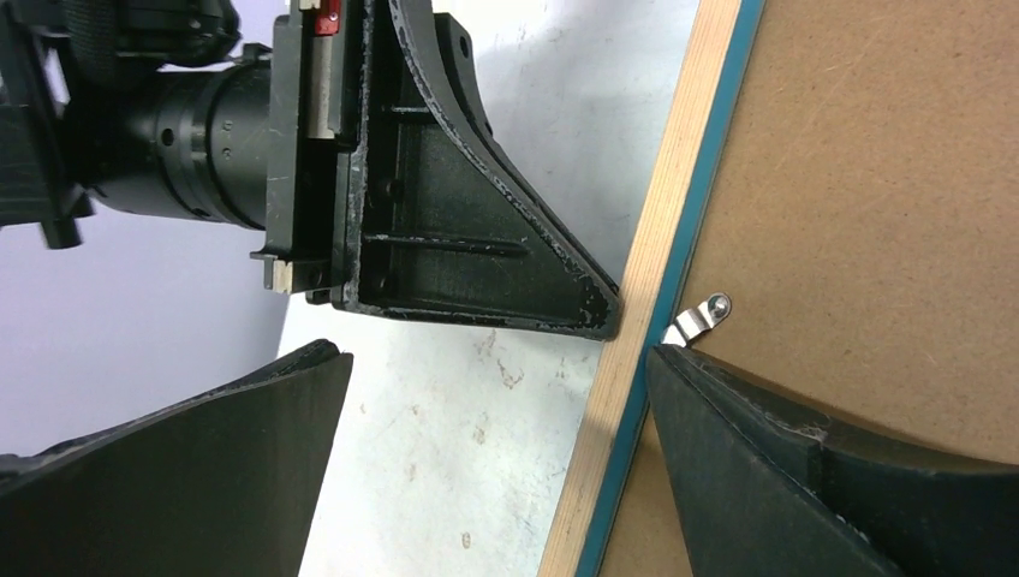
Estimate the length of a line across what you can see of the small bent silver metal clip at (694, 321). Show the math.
Real span: about 2.1 cm
Edge pixels: (663, 343), (728, 299)
Span in the image = sqrt((728 - 663)^2 + (343 - 299)^2) = 78 px
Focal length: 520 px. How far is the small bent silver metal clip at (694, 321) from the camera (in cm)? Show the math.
Distance = focal length * real span / span in the image = 520 * 2.1 / 78 = 14.0 cm
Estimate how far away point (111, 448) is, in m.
0.066
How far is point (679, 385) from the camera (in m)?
0.124
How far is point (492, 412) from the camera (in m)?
0.227
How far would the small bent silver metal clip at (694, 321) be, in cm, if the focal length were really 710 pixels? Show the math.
Distance = focal length * real span / span in the image = 710 * 2.1 / 78 = 19.1 cm
